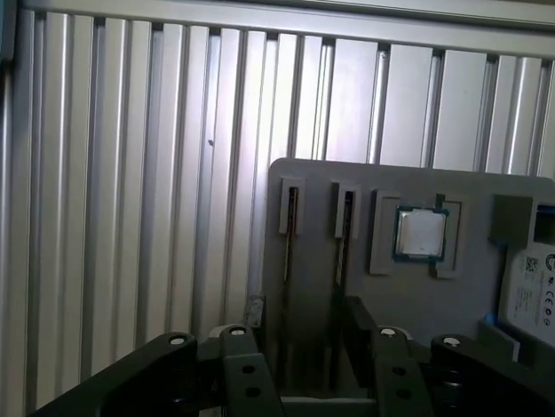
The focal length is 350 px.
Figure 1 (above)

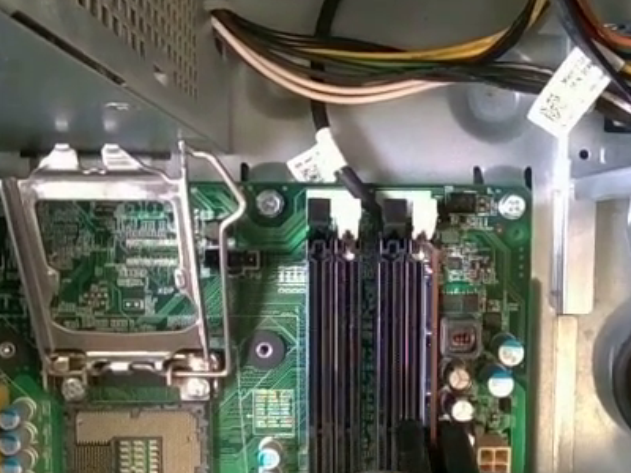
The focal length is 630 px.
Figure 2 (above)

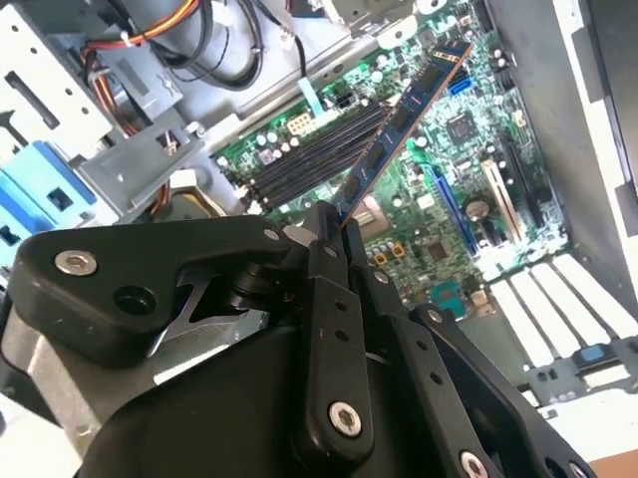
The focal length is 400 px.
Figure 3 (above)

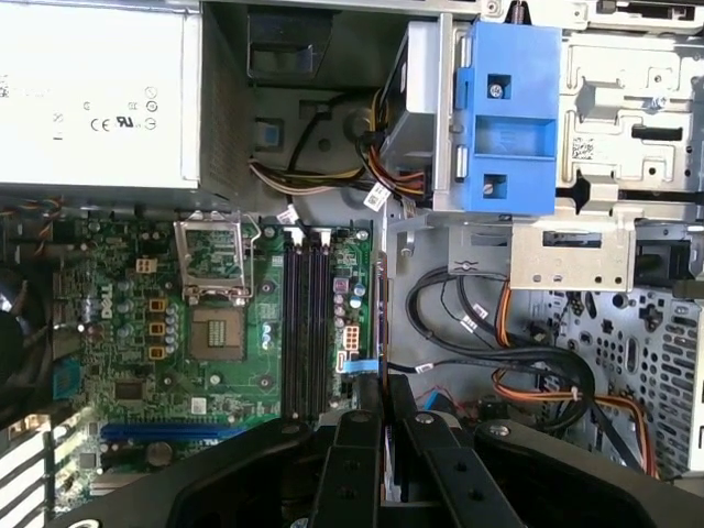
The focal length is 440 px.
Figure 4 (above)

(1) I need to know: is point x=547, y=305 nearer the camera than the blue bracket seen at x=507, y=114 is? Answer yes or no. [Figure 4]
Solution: No
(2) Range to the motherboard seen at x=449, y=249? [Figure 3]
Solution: 380 millimetres, roughly.
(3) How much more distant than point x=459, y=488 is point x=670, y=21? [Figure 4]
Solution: Looks like 118 millimetres.
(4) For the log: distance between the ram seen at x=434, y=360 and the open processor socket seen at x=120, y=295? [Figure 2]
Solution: roughly 94 millimetres
